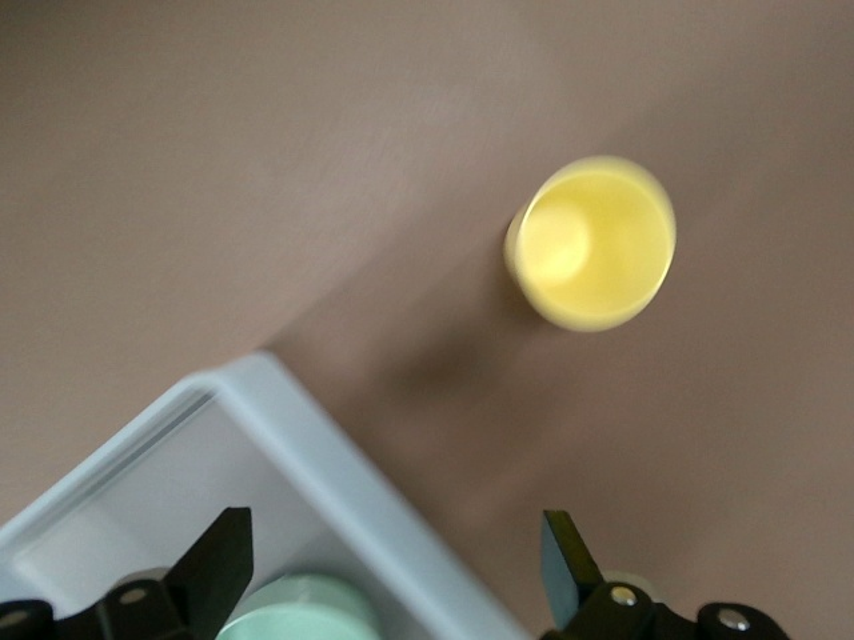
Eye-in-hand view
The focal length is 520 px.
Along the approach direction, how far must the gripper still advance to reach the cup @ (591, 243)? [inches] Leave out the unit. 6.5
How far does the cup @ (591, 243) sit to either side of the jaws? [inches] right by 4.3
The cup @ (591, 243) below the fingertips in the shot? no
